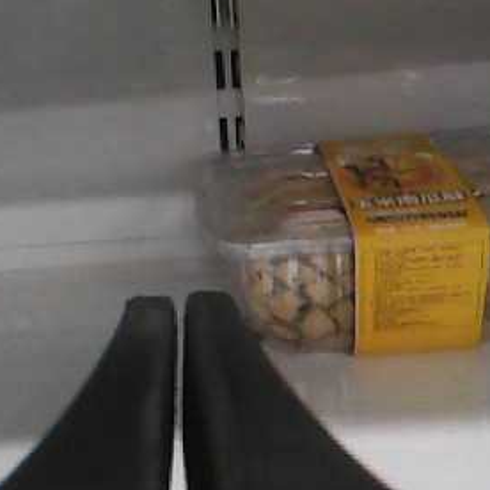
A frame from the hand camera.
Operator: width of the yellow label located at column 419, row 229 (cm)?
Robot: Approximately 7.1 centimeters.
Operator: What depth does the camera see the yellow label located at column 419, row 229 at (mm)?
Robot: Approximately 481 millimeters.
